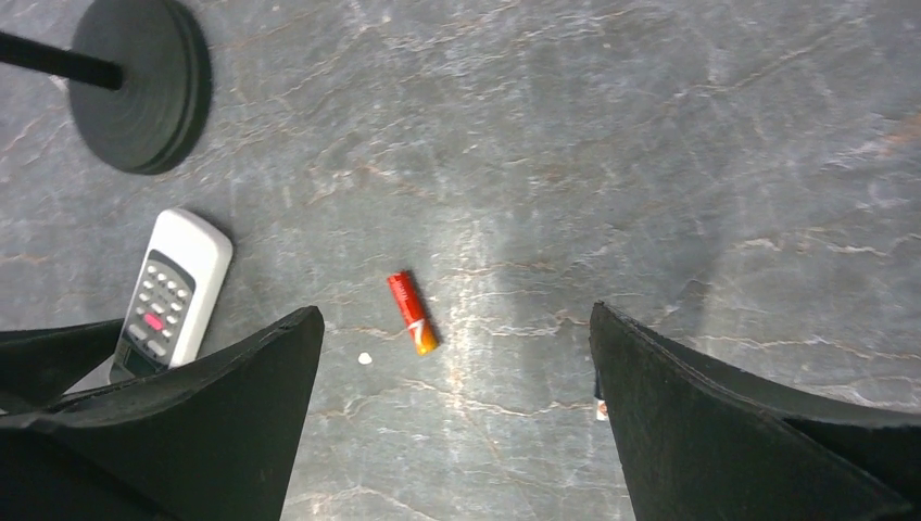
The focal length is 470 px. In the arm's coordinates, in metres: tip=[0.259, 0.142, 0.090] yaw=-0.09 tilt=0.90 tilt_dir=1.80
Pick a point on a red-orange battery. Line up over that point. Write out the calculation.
Red-orange battery: pixel (398, 281)
Going straight down, the gripper lands at: (517, 290)
Offset right in the picture ≈ -0.060 m
Offset up in the picture ≈ 0.004 m
Picture right, in the arm's axes = (cos(yaw), sin(yaw)) = (cos(-0.09), sin(-0.09)) = (0.996, -0.090)
Picture up, in the arm's axes = (-sin(yaw), cos(yaw)) = (0.090, 0.996)
Move = offset right · picture right + offset up · picture up = -0.060 · (0.996, -0.090) + 0.004 · (0.090, 0.996) = (-0.059, 0.009) m
Target = tip + move = (0.259, 0.142) + (-0.059, 0.009) = (0.200, 0.151) m
Distance to move = √((-0.059)² + 0.009²) = 0.060 m
Lined up before the move (within 0.02 m)? 0.060 ≥ 0.02, so no
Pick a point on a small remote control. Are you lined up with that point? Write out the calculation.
Small remote control: pixel (190, 250)
Going straight down, the gripper lands at: (517, 290)
Offset right in the picture ≈ -0.194 m
Offset up in the picture ≈ 0.020 m
Picture right, in the arm's axes = (cos(yaw), sin(yaw)) = (cos(-0.09), sin(-0.09)) = (0.996, -0.090)
Picture up, in the arm's axes = (-sin(yaw), cos(yaw)) = (0.090, 0.996)
Move = offset right · picture right + offset up · picture up = -0.194 · (0.996, -0.090) + 0.020 · (0.090, 0.996) = (-0.191, 0.037) m
Target = tip + move = (0.259, 0.142) + (-0.191, 0.037) = (0.068, 0.179) m
Distance to move = √((-0.191)² + 0.037²) = 0.195 m
Lined up (within 0.02 m)? 0.195 ≥ 0.02, so no
